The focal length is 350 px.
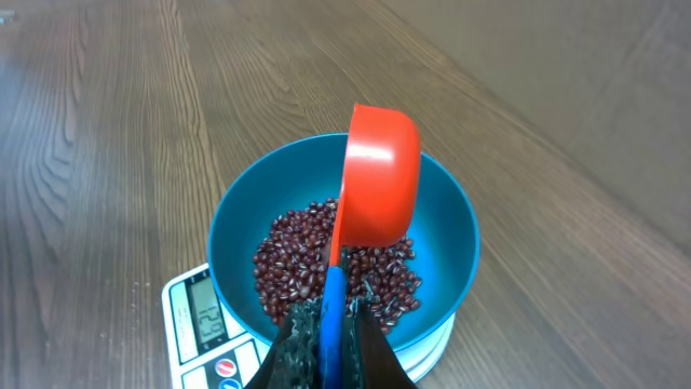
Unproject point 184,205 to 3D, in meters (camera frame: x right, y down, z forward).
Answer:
(-0.166, 0.013, 0.365)

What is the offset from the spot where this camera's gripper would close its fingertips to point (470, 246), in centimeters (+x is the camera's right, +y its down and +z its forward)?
(7.7, -0.2, 11.6)

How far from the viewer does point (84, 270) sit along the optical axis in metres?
0.319

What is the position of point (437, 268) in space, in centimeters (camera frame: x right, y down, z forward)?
(6.9, 5.5, 25.4)

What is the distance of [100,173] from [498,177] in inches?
17.62

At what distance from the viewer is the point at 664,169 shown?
314 millimetres

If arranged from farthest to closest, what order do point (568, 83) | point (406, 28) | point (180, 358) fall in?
point (406, 28), point (568, 83), point (180, 358)

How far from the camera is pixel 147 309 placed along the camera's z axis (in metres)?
0.294

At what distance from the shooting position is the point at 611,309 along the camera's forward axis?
0.924ft

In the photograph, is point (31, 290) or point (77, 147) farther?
point (77, 147)

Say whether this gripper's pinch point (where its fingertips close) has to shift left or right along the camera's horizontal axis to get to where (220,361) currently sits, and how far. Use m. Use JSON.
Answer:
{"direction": "left", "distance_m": 0.087}

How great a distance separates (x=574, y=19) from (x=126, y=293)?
49.8 cm

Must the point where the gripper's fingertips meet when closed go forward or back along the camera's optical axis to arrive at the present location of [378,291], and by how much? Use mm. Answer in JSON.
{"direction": "forward", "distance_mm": 151}

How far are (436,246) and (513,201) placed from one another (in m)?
0.144

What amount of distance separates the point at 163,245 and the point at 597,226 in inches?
16.42

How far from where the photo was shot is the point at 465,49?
0.509 metres

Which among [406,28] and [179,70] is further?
[406,28]

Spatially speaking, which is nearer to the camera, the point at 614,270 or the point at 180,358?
the point at 180,358

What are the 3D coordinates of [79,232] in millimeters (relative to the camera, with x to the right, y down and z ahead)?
(-263, 40, 348)

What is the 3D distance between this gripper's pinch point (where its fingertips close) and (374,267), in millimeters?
164

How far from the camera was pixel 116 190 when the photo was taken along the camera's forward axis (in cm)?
38.2

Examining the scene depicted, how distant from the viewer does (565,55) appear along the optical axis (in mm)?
370

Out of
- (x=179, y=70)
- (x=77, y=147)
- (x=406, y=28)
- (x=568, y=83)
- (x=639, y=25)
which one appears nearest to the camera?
(x=639, y=25)

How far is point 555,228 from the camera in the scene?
1.095 feet

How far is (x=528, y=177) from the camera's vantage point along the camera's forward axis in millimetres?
378

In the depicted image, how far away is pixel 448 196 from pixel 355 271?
0.084m

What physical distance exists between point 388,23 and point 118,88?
457mm
